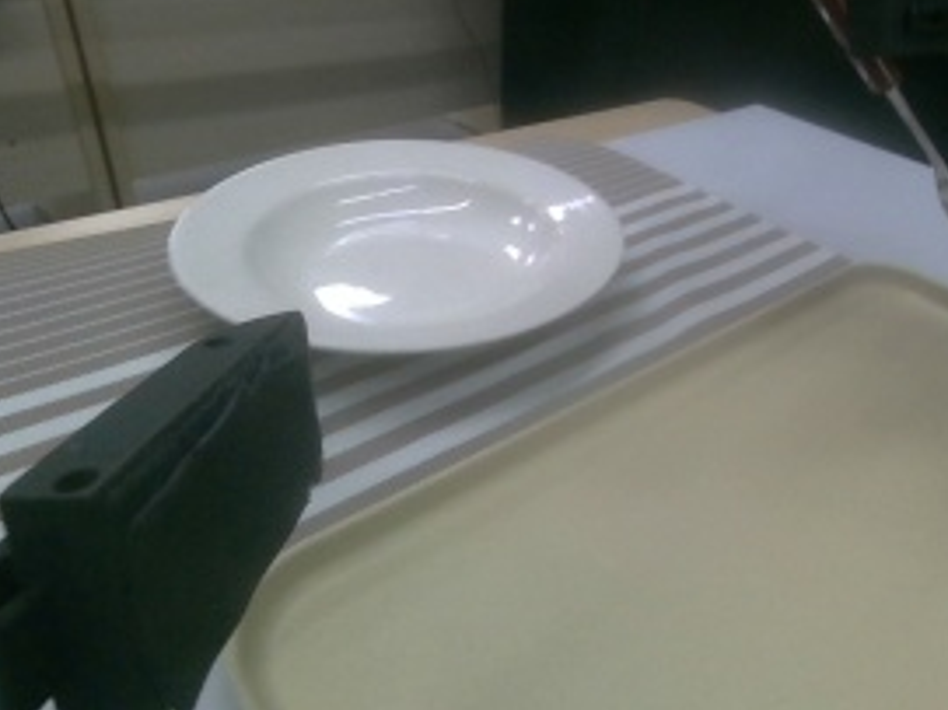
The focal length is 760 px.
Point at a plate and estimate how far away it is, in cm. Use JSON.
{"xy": [397, 232], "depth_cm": 42.2}
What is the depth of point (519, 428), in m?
0.31
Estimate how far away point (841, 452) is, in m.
0.31
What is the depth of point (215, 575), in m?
0.07
